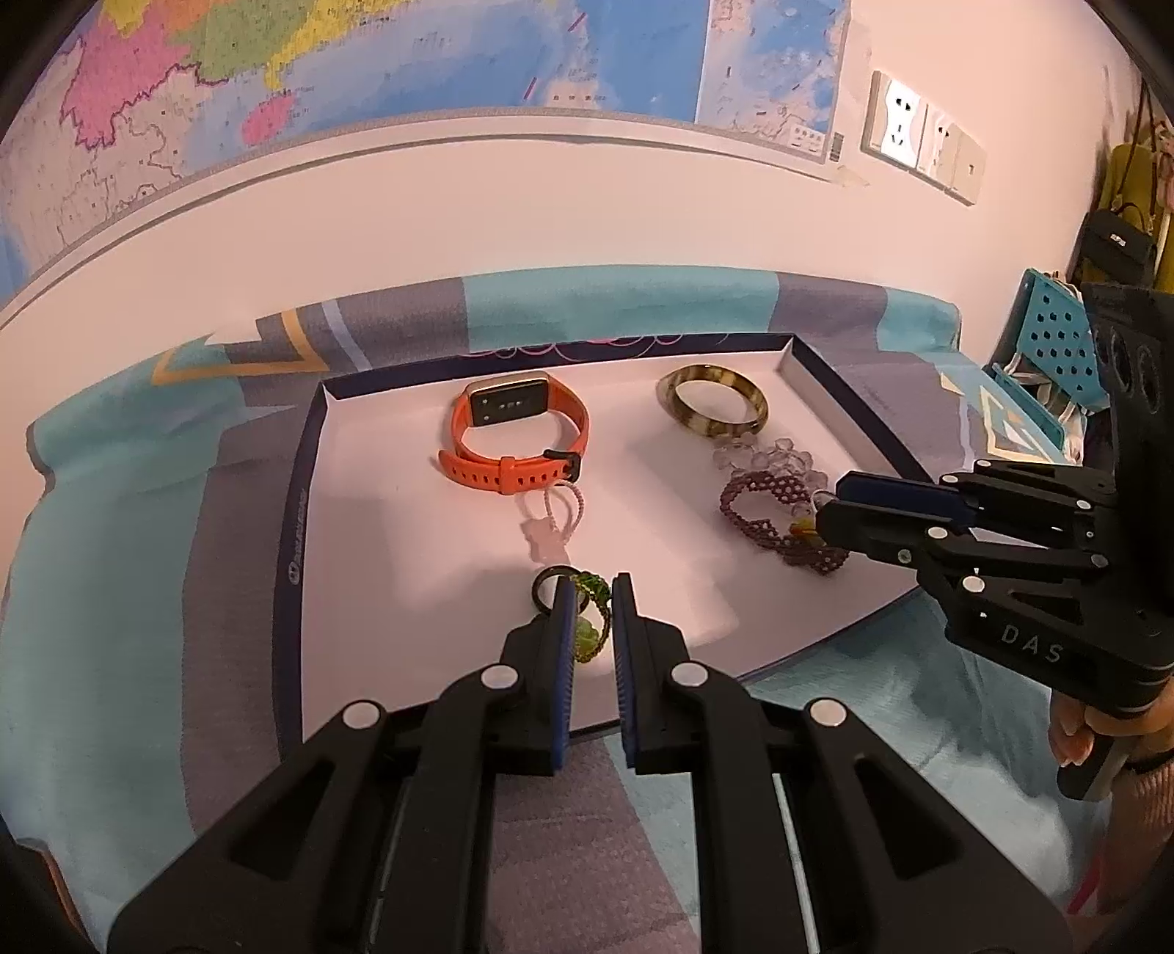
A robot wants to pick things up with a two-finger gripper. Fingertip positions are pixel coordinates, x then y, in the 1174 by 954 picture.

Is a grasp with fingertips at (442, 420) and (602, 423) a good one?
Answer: Yes

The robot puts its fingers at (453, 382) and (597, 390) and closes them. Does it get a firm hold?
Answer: No

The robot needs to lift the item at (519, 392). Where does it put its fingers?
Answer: [[422, 451], [608, 444]]

